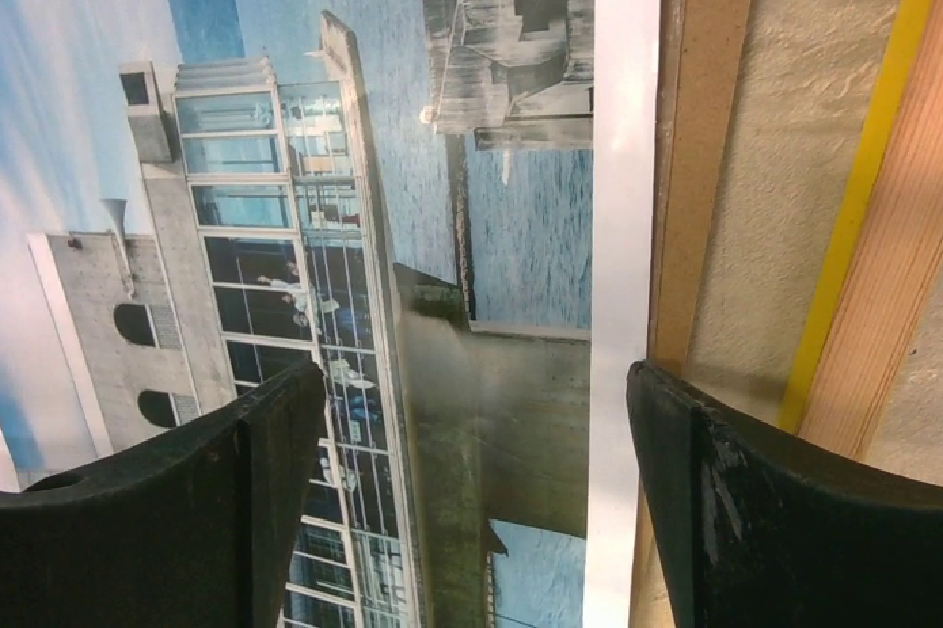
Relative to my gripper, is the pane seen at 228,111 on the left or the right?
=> My answer: left.
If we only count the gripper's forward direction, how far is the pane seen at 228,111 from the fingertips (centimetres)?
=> Something like 6.8 cm.
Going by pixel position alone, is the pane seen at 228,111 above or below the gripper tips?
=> The pane seen at 228,111 appears above the gripper tips in the image.
